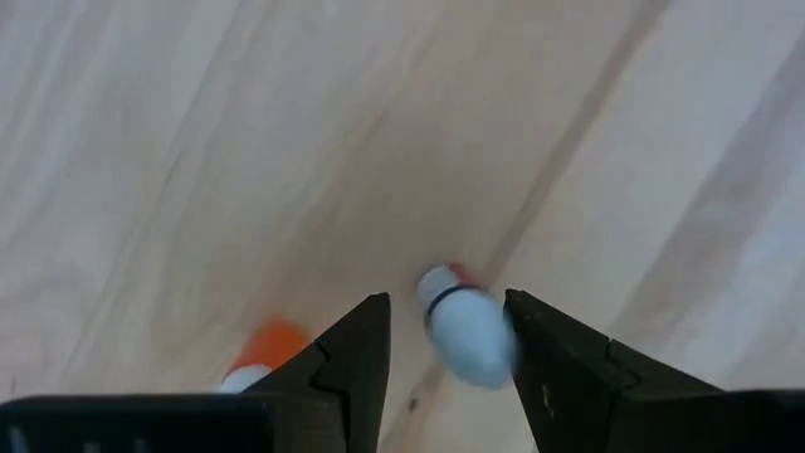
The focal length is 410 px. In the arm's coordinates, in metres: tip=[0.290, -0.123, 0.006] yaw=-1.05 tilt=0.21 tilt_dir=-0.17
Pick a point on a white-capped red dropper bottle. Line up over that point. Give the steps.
White-capped red dropper bottle: pixel (459, 330)
Where the gripper would land: (443, 301)
Error right in the image: about 0.000 m
Error up in the image: about -0.001 m
Image right, in the arm's axes = (cos(yaw), sin(yaw)) = (cos(-1.05), sin(-1.05)) = (0.498, -0.867)
Image up, in the arm's axes = (-sin(yaw), cos(yaw)) = (0.867, 0.498)
Move = error right * image right + error up * image up = 0.000 * (0.498, -0.867) + (-0.001) * (0.867, 0.498) = (-0.001, 0.000) m
Goal = tip + move = (0.290, -0.123) + (-0.001, 0.000) = (0.289, -0.123) m
Length of the move = sqrt((-0.001)^2 + 0.000^2) = 0.001 m
Already lined up (within 0.02 m)? 0.001 < 0.02, so yes
